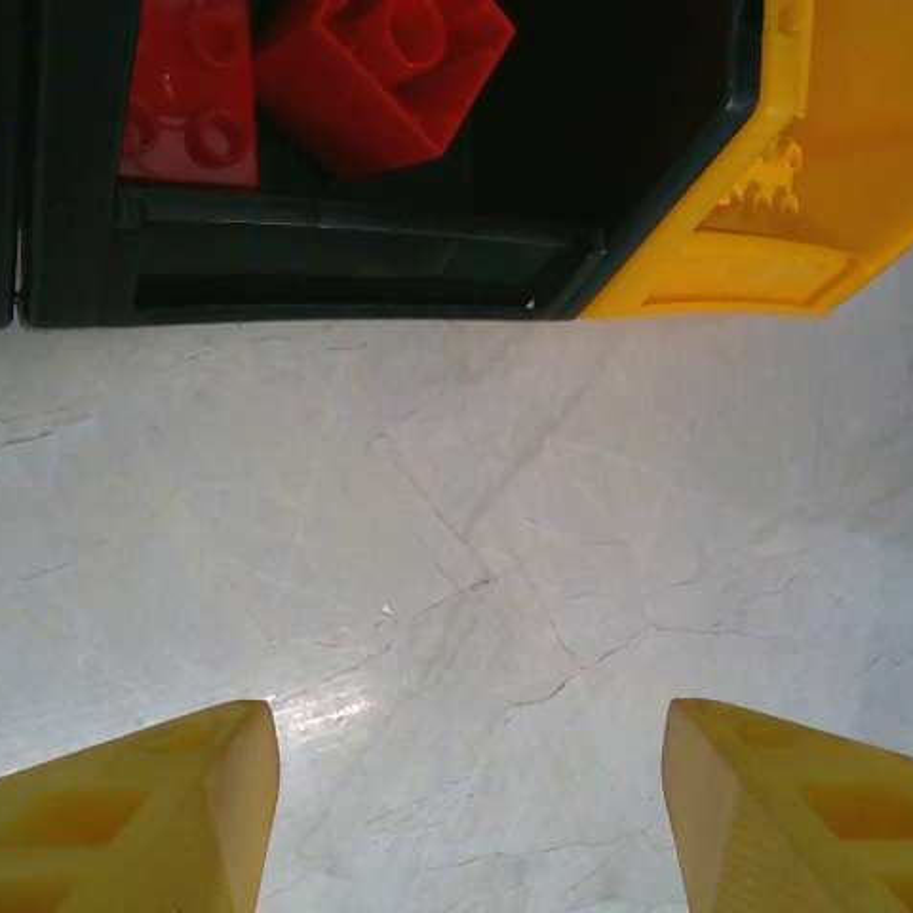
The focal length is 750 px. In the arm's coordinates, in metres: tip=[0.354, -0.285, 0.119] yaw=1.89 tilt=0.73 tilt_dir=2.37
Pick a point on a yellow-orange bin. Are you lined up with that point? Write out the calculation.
Yellow-orange bin: at (874, 134)
Where the gripper would land if it went straight down: (195, 570)
Error right in the image ≈ 0.188 m
Error up in the image ≈ 0.112 m
Image right, in the arm's axes = (cos(yaw), sin(yaw)) = (cos(1.89), sin(1.89)) = (-0.314, 0.949)
Image up, in the arm's axes = (-sin(yaw), cos(yaw)) = (-0.949, -0.314)
Move = error right × image right + error up × image up = 0.188 × (-0.314, 0.949) + 0.112 × (-0.949, -0.314) = (-0.165, 0.143) m
New position = tip + move = (0.354, -0.285) + (-0.165, 0.143) = (0.189, -0.142) m
Distance to move = √((-0.165)² + 0.143²) = 0.218 m
Lined up (within 0.02 m)? 0.218 ≥ 0.02, so no
